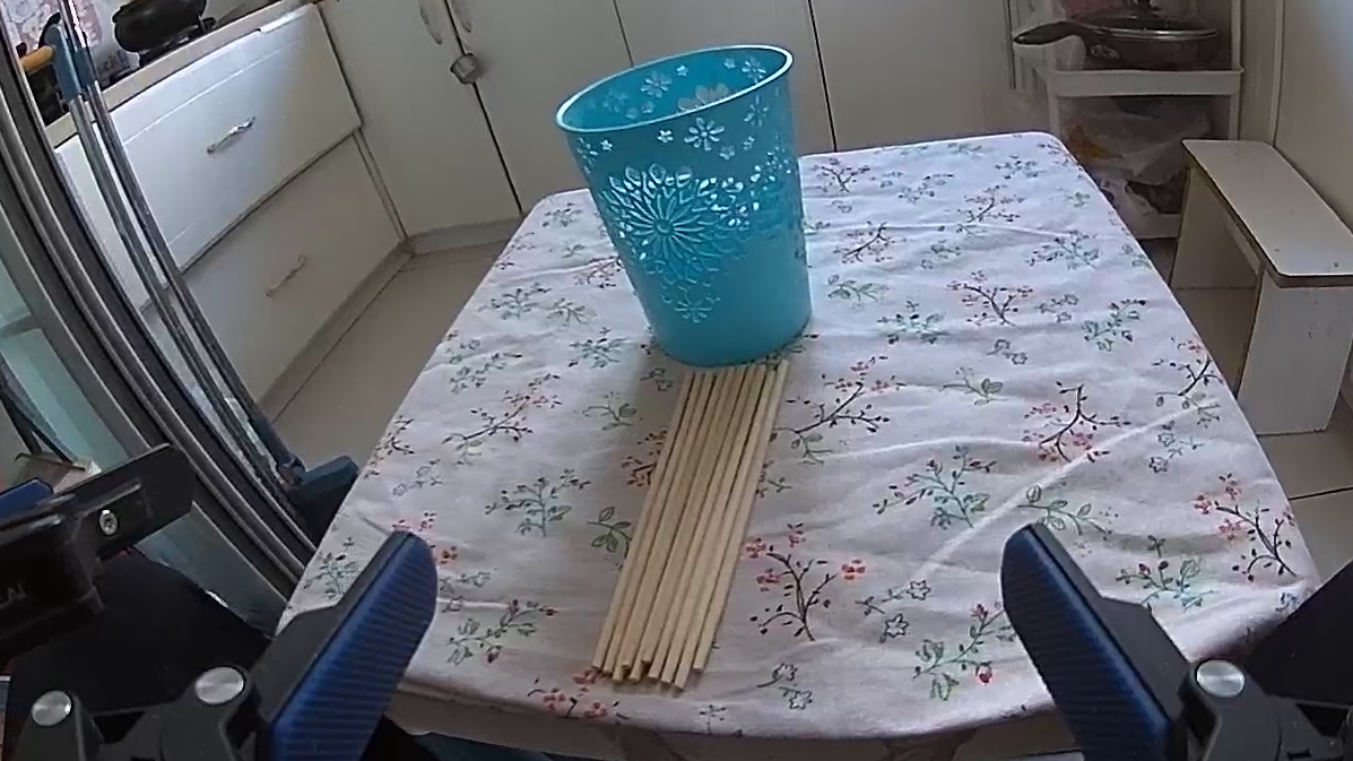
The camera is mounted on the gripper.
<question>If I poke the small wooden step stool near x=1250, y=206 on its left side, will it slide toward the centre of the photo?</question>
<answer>No.</answer>
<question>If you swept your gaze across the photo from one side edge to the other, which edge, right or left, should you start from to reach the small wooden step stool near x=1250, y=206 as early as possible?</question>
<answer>Right.</answer>
